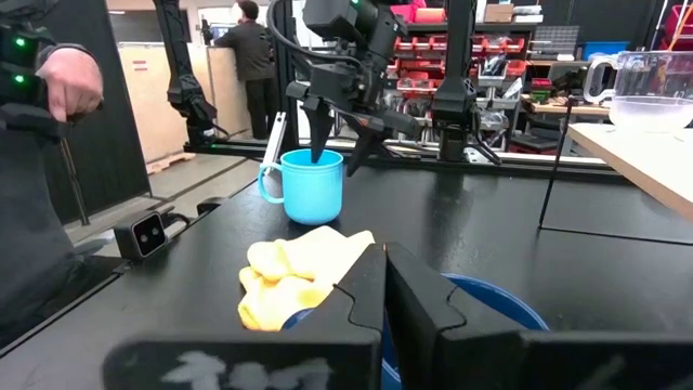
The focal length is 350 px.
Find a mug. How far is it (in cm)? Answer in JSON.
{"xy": [311, 180], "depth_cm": 47.0}
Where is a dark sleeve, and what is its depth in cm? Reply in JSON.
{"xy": [227, 41], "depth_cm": 335.6}
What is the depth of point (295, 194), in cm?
48.6
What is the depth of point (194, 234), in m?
0.489
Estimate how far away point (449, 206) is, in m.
0.572
